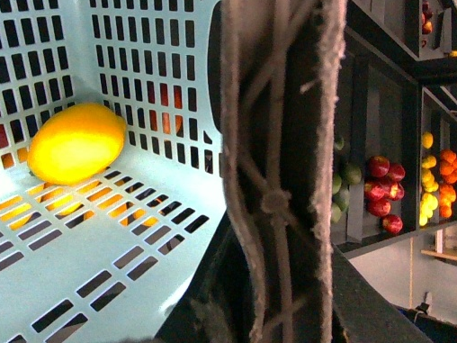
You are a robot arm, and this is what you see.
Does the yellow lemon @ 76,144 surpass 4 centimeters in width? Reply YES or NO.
YES
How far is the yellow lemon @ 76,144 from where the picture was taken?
About 29.1 centimeters
